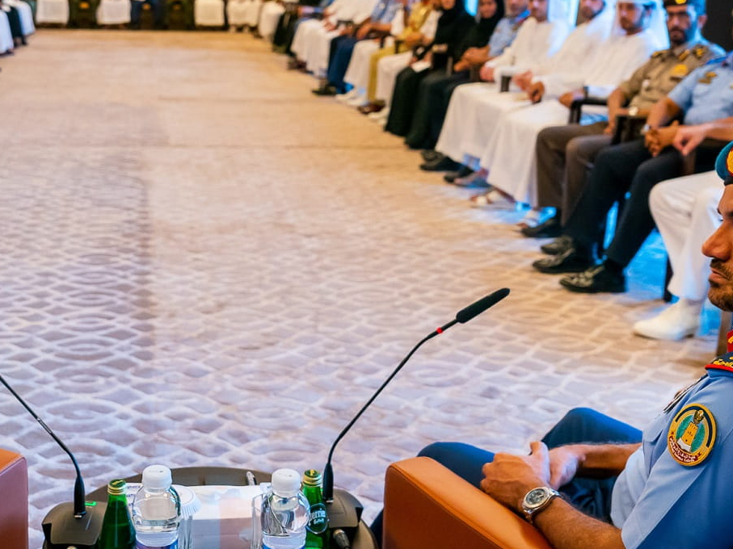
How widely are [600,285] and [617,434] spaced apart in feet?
8.59

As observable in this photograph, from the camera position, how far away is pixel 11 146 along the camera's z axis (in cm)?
763

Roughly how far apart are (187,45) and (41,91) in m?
6.10

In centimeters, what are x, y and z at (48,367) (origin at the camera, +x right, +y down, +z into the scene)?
(-102, 30, 355)

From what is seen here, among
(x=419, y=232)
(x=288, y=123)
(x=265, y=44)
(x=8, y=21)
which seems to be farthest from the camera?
(x=265, y=44)

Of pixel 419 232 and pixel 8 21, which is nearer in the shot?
pixel 419 232

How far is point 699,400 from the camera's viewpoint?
1.50 m

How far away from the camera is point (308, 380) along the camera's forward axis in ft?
11.8

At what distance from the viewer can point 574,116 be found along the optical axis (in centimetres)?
591

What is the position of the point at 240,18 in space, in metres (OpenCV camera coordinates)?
(-2.21, -4.49, 19.75)

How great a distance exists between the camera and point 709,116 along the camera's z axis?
505cm

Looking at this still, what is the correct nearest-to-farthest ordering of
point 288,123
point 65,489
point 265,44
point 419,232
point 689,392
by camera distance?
1. point 689,392
2. point 65,489
3. point 419,232
4. point 288,123
5. point 265,44

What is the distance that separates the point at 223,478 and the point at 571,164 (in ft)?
12.5

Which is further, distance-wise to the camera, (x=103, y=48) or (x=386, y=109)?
(x=103, y=48)

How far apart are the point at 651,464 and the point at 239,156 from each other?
622cm

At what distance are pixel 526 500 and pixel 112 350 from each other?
232cm

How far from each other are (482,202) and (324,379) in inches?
120

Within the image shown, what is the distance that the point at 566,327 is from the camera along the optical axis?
14.2 feet

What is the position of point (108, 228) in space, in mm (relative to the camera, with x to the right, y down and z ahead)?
(-1270, -231, 5488)

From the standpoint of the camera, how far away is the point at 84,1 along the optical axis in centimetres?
1912

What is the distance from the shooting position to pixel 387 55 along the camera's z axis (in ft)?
32.3

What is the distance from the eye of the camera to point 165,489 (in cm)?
163

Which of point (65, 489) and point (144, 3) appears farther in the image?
point (144, 3)
